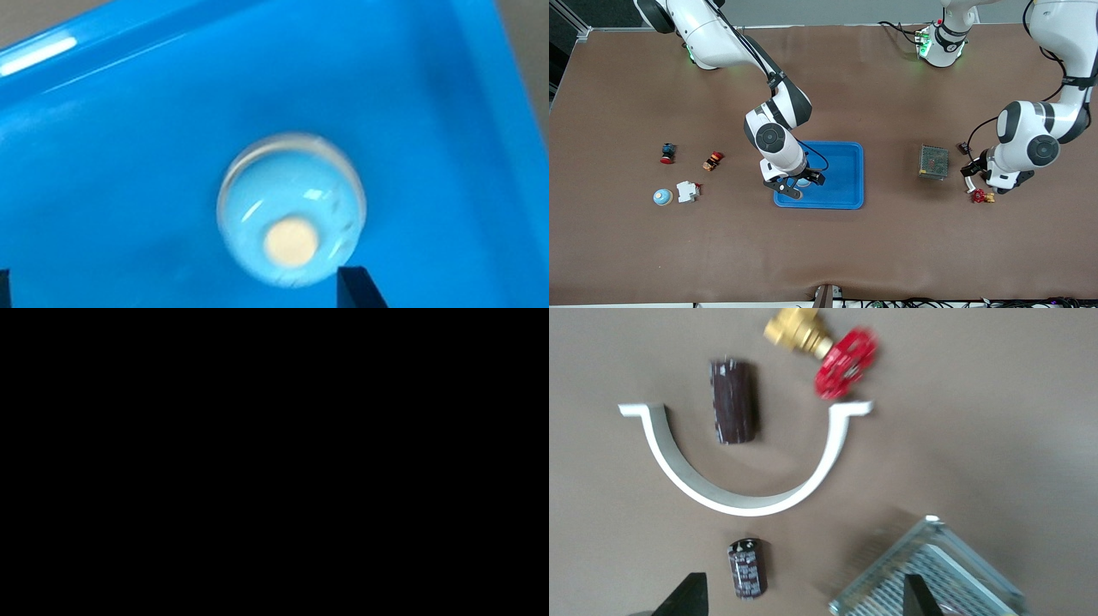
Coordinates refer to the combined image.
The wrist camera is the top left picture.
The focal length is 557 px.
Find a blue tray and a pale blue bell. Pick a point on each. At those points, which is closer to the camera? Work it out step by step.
Blue tray: pixel (36, 159), depth ≈ 27.3 cm
Pale blue bell: pixel (293, 207), depth ≈ 22.2 cm
Compare the depths: 22.2 < 27.3
Closer: pale blue bell
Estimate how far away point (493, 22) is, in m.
0.206
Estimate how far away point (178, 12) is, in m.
0.223
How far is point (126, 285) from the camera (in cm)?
27.8
